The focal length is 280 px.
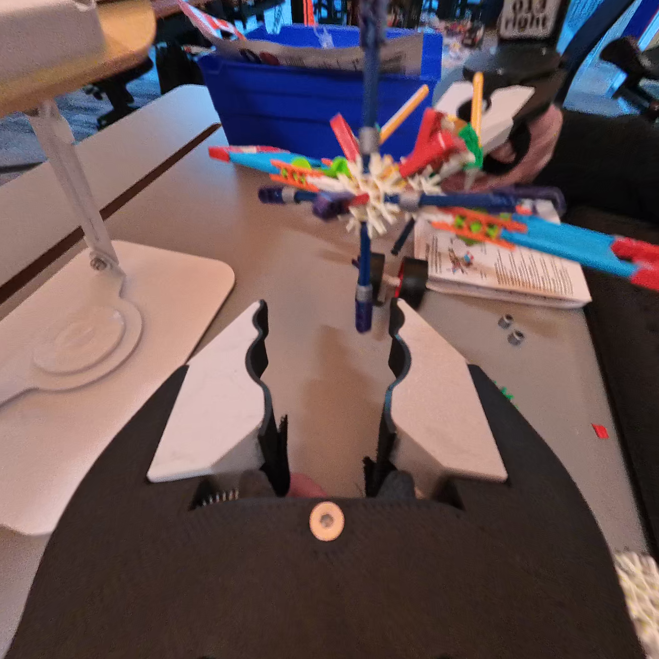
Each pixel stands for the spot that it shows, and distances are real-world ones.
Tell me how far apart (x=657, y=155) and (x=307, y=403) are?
39.2cm

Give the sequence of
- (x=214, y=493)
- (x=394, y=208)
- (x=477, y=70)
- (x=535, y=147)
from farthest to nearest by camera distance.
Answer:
1. (x=535, y=147)
2. (x=477, y=70)
3. (x=394, y=208)
4. (x=214, y=493)

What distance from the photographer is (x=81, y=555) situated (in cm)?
4.8

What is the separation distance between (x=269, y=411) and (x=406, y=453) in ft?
0.121

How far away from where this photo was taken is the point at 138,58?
0.528 feet

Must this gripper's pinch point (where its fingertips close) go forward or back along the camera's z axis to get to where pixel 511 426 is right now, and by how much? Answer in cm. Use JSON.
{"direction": "back", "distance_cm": 8.1}

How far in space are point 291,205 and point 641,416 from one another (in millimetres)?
359

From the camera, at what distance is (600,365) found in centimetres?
21.6

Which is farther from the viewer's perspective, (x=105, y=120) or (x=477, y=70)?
(x=105, y=120)

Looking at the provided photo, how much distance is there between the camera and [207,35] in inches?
11.86

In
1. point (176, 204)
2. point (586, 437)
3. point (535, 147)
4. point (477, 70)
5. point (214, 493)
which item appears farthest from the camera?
point (176, 204)

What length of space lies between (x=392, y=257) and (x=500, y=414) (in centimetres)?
23.4

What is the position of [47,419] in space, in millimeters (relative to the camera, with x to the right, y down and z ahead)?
(-192, 61, 188)

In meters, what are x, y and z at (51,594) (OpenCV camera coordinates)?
(-0.044, 0.042, 0.044)

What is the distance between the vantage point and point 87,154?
15.89 inches

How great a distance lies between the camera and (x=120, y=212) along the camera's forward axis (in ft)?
1.068

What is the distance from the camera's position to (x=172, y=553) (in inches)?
1.78

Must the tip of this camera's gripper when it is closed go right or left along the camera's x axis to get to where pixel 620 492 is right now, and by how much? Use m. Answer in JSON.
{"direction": "right", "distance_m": 0.177}

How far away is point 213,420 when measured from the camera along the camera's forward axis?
7.2 cm

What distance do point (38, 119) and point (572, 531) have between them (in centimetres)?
26.9

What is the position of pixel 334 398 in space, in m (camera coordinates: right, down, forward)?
(0.004, 0.050, 0.201)

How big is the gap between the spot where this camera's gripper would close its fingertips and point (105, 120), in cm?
313.6

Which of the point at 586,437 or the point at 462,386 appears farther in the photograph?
the point at 586,437

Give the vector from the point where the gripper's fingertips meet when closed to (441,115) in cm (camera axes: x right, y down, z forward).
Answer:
(6.7, -11.3, 1.4)

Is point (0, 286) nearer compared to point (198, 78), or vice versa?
point (0, 286)

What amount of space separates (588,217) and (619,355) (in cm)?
17.4

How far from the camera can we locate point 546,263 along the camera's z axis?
25.7cm
